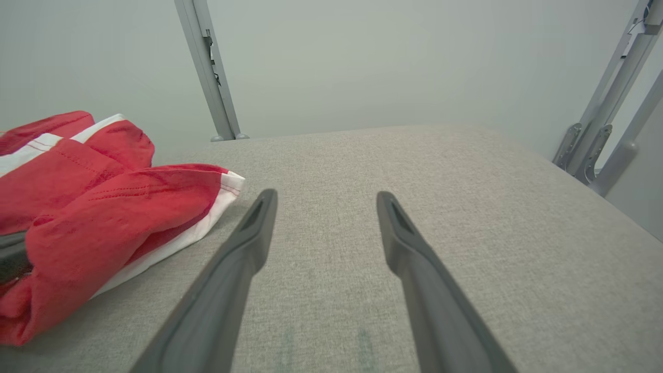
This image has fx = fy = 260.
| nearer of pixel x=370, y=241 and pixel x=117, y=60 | pixel x=370, y=241 |
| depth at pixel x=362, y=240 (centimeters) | 22 |
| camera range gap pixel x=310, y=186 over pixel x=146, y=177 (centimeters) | 9 |
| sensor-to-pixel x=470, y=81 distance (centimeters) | 64 |
